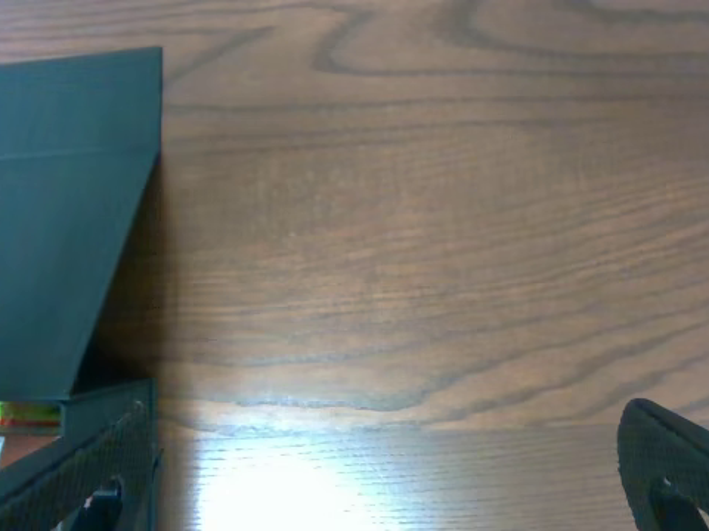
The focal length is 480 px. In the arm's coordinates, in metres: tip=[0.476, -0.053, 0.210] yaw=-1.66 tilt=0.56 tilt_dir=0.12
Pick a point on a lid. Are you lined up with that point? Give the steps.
Lid: pixel (43, 126)
Spot straight below the gripper: (424, 357)
Gap right in the image ≈ -0.288 m
Gap up in the image ≈ 0.170 m
Image right, in the arm's axes = (cos(yaw), sin(yaw)) = (cos(-1.66), sin(-1.66)) = (-0.089, -0.996)
Image up, in the arm's axes = (-sin(yaw), cos(yaw)) = (0.996, -0.089)
Move = gap right × image right + gap up × image up = -0.288 × (-0.089, -0.996) + 0.170 × (0.996, -0.089) = (0.195, 0.272) m
Target = tip + move = (0.476, -0.053) + (0.195, 0.272) = (0.671, 0.219) m
Length of the move = √(0.195² + 0.272²) = 0.335 m
Lined up (within 0.02 m)? 0.335 ≥ 0.02, so no
